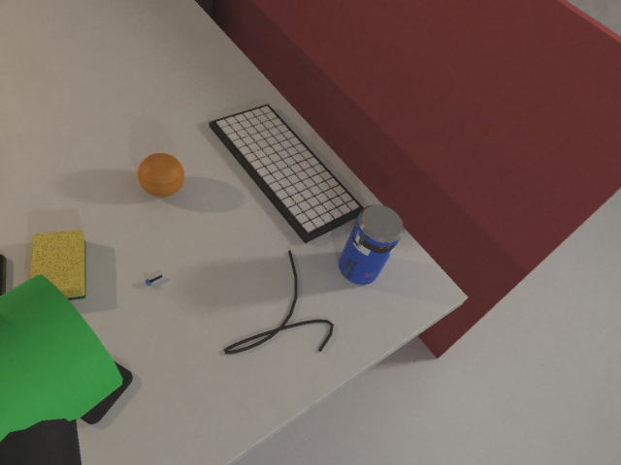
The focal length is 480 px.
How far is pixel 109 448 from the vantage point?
536mm

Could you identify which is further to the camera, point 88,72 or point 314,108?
point 314,108

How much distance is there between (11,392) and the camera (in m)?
0.187

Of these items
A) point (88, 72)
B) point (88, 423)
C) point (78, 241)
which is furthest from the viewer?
point (88, 72)

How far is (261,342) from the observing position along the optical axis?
0.642 metres

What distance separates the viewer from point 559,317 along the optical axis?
1.595 m

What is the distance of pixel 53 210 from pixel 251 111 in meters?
0.387

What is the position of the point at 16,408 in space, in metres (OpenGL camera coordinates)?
(-0.116, -0.070, -0.189)

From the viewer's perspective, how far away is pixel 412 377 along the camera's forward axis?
1360mm

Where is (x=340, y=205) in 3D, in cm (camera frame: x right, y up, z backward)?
(5.0, 4.5, -80.5)

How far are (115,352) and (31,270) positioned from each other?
0.502 ft

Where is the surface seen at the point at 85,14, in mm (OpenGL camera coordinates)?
(-474, 461, -1004)

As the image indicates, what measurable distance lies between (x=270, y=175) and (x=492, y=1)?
51.7 centimetres

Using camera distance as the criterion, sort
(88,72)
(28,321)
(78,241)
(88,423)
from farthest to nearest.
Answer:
(88,72), (78,241), (88,423), (28,321)

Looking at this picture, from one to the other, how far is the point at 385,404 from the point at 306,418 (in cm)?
22.6

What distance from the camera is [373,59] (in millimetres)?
1158

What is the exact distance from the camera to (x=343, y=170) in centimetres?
87.8

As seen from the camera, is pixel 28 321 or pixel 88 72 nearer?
pixel 28 321

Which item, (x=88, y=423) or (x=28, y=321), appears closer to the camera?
(x=28, y=321)

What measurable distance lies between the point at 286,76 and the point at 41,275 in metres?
1.359

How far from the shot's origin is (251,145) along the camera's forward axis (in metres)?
0.844

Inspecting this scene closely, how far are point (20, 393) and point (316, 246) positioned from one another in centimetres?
58.8

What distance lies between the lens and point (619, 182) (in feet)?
2.649
